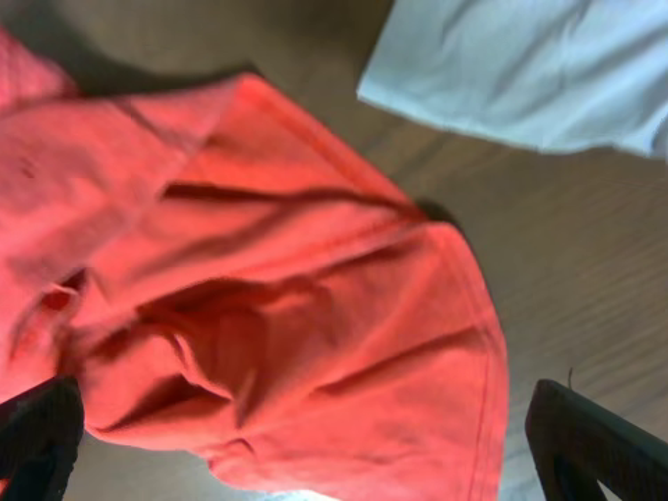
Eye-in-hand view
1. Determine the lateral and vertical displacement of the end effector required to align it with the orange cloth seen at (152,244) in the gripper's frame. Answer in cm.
left 7.9 cm, down 2.3 cm
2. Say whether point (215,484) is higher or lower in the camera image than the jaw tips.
lower
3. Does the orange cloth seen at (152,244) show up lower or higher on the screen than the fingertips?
higher
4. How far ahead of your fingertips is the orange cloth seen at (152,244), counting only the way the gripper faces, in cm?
13.9 cm
